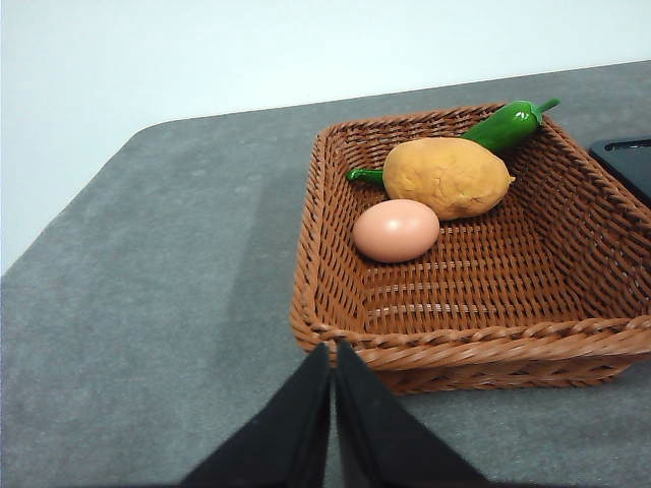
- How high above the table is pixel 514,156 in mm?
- 33mm
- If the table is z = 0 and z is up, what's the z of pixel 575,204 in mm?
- 42mm
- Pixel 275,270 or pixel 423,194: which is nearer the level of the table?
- Pixel 275,270
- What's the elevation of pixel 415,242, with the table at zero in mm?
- 33mm
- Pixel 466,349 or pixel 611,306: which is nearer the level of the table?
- Pixel 611,306
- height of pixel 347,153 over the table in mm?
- 40mm
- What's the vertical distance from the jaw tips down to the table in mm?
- 114mm
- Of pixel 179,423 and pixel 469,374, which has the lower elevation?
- Pixel 179,423
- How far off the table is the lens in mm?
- 206mm
